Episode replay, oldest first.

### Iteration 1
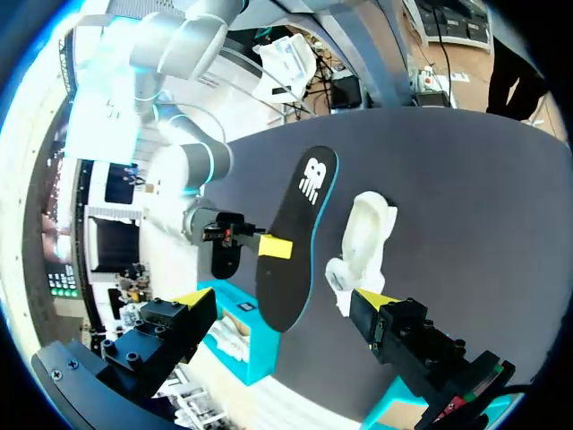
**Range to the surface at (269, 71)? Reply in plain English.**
The surface at (269, 71) lies at roughly 118 centimeters from the camera.


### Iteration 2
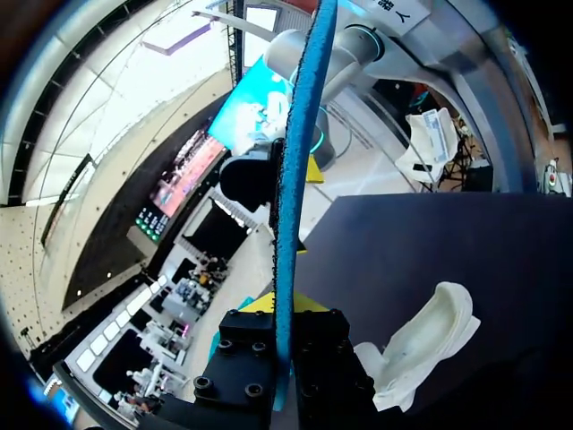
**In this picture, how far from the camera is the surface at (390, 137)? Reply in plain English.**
In camera coordinates, the surface at (390, 137) has a depth of 163 centimeters.

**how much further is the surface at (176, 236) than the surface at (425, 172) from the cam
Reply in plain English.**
Along the optical axis, the surface at (176, 236) is offset behind the surface at (425, 172) by 524 centimeters.


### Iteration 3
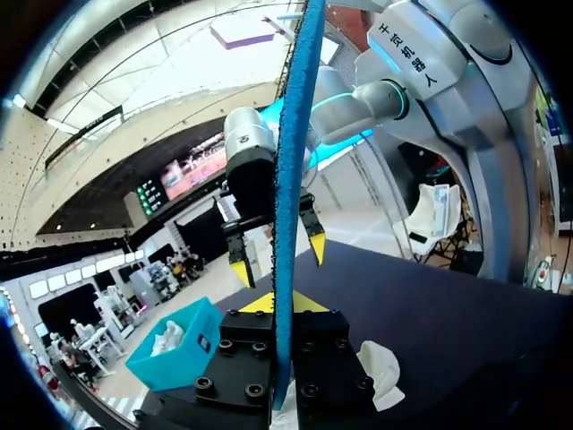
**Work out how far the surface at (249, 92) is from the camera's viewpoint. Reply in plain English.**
The picture puts the surface at (249, 92) at a depth of 490 centimeters.

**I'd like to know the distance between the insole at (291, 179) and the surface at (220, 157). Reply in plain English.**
The straight-line distance between the insole at (291, 179) and the surface at (220, 157) is 678 centimeters.

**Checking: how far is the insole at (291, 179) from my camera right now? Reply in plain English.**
The scene depth at the insole at (291, 179) is 6 centimeters.

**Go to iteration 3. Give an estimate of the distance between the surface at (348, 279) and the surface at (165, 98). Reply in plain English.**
A straight line from the surface at (348, 279) to the surface at (165, 98) would be 626 centimeters long.

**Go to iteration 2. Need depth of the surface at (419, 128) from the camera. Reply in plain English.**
The distance from the camera to the surface at (419, 128) comes out to 107 centimeters.

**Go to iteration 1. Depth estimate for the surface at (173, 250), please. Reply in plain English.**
In camera coordinates, the surface at (173, 250) has a depth of 357 centimeters.

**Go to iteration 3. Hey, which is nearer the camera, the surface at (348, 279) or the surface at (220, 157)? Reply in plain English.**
Comparing the surface at (348, 279) with the surface at (220, 157), the nearer to the camera is the surface at (348, 279).

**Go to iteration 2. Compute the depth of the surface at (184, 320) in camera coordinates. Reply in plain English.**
The distance from the camera to the surface at (184, 320) comes out to 556 centimeters.

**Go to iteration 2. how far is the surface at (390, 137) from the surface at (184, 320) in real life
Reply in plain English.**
The distance separating the surface at (184, 320) and the surface at (390, 137) is roughly 770 centimeters.

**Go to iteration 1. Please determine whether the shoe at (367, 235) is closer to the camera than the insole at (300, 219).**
Nope.

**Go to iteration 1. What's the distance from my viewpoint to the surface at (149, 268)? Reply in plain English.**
The depth of the surface at (149, 268) is 517 centimeters.

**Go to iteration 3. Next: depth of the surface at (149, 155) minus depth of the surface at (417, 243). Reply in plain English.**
The depth offset of the surface at (149, 155) relative to the surface at (417, 243) is 362 centimeters.

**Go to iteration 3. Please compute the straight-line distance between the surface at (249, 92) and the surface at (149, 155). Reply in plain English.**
The Euclidean distance from the surface at (249, 92) to the surface at (149, 155) measures 378 centimeters.

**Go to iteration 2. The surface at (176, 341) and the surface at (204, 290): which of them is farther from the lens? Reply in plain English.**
Of the surface at (176, 341) and the surface at (204, 290), the one sitting further away is the surface at (204, 290).

